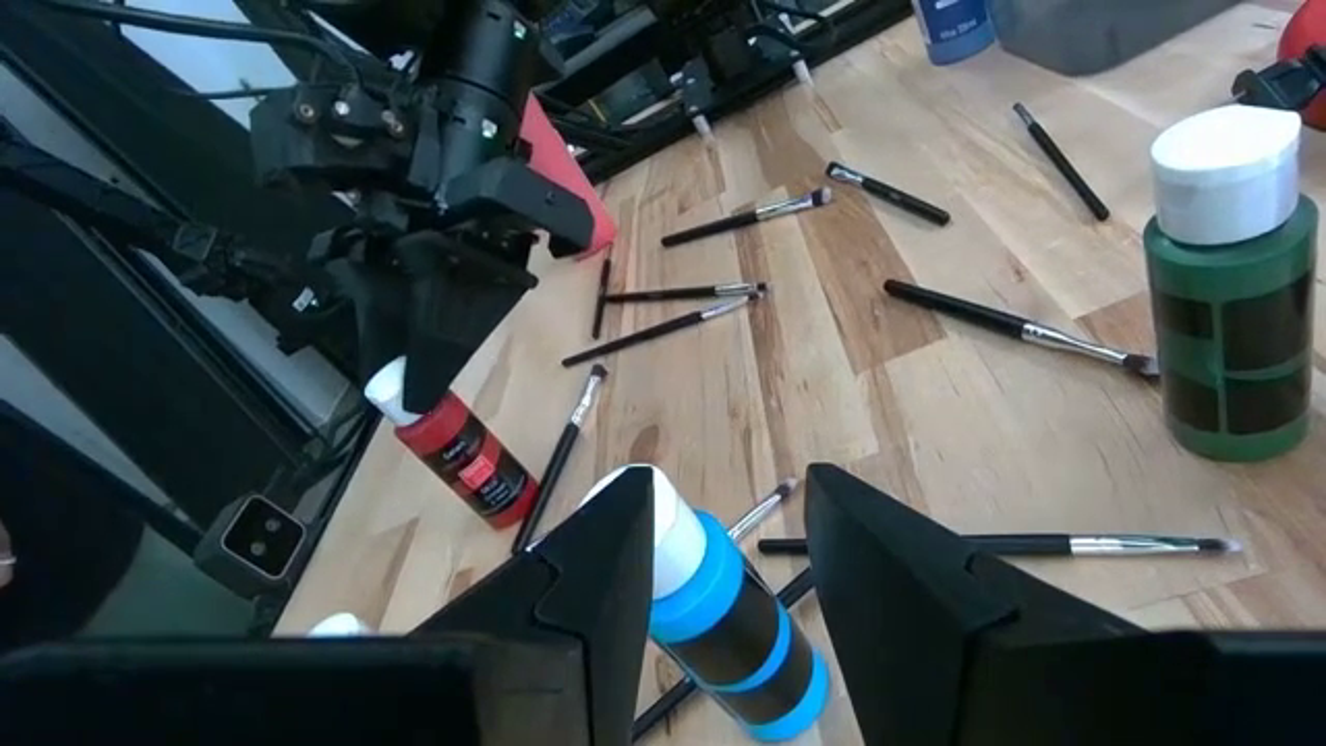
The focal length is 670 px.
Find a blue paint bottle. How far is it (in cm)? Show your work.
Position in the image: (726, 628)
Edge pixels: (665, 648), (759, 576)
Size in pixels = sqrt((759 - 665)**2 + (648 - 576)**2) = 118 px
Actual size ~ 3.1 cm
Depth = focal length * actual size / size in pixels = 670 * 3.1 / 118 = 17.6 cm
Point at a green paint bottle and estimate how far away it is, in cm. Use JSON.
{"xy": [1231, 228], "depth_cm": 15.6}
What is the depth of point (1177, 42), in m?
0.378
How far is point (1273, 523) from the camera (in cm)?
18.2
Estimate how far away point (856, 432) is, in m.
0.282
